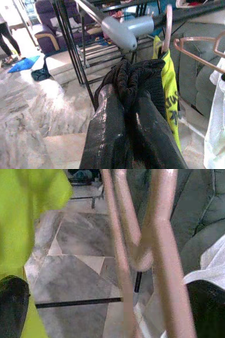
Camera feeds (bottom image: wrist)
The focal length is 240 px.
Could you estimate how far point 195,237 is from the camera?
0.665m

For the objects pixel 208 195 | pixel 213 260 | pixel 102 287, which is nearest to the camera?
pixel 213 260

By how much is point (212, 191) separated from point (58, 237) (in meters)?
0.624

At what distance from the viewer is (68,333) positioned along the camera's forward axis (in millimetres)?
753

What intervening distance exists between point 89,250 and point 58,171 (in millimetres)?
734

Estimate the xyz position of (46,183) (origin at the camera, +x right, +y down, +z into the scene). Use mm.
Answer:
(-74, -78, 262)

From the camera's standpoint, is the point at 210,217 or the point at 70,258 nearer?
the point at 210,217

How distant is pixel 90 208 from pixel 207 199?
63.7 cm

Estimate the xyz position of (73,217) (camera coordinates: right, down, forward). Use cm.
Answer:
(-18.3, -16.5, 110.6)

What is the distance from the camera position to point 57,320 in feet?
2.564

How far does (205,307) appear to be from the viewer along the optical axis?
8.5 centimetres

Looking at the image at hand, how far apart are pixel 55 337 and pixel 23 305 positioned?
0.718m

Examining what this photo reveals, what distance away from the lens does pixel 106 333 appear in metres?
0.793

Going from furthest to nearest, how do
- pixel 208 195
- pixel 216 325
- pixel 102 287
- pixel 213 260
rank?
pixel 102 287
pixel 208 195
pixel 213 260
pixel 216 325

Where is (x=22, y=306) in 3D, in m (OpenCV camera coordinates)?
(-0.036, 0.022, 0.090)

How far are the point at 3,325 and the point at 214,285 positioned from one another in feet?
0.243

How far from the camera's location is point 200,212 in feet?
2.211

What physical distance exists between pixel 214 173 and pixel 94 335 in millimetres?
582

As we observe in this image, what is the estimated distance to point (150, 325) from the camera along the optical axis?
84.5 centimetres

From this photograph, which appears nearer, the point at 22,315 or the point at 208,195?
the point at 22,315

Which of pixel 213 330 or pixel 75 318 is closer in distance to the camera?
pixel 213 330

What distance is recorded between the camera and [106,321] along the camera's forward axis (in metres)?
0.818

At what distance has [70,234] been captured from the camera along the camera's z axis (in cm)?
103.3
